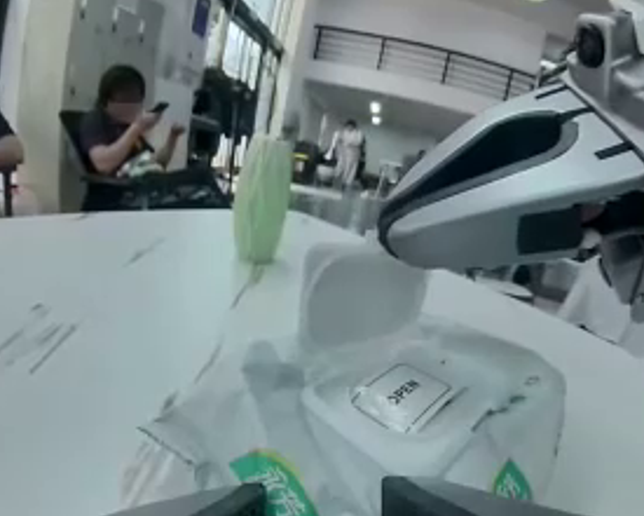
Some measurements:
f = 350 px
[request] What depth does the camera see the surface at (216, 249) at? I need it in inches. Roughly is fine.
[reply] Approx. 16 inches
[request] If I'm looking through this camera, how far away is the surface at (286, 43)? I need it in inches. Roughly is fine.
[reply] Approx. 218 inches
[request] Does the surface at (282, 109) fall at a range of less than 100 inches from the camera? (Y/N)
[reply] N
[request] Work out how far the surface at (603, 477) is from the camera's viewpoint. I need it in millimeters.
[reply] Approx. 146 millimeters
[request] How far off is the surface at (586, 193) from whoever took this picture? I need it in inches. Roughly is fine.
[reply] Approx. 4 inches
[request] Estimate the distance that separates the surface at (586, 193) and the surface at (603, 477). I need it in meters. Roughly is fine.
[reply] Approx. 0.17 meters
